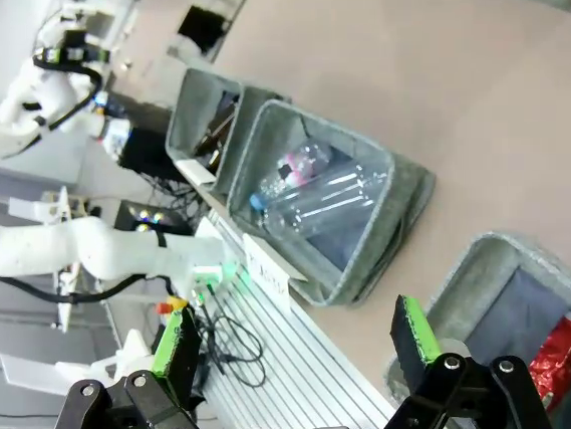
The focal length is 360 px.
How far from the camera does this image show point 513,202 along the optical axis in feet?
1.252

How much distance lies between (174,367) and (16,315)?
3.462 m

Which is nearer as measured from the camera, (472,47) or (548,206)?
(548,206)

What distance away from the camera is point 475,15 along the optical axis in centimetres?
43.7

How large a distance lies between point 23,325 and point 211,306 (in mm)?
2670

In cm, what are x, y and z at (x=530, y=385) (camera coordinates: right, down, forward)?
(7.1, 4.9, 8.0)

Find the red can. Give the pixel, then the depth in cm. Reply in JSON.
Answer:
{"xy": [555, 357], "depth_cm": 28.5}

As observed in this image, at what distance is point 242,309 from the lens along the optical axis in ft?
2.965

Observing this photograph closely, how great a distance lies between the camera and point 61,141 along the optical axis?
4.644 m

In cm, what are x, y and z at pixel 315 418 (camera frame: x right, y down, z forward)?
(6.4, 42.9, 68.9)

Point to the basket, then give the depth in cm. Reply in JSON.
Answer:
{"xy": [492, 249], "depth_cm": 34.6}

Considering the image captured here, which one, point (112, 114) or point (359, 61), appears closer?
point (359, 61)

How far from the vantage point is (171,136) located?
2.856ft

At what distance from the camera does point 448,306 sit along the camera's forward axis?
37.9 cm

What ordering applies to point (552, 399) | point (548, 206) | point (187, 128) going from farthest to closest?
point (187, 128), point (548, 206), point (552, 399)

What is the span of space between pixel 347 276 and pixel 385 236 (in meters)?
0.071

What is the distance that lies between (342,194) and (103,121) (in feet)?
5.387

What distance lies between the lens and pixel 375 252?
0.456 metres

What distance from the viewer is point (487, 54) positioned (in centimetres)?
42.2
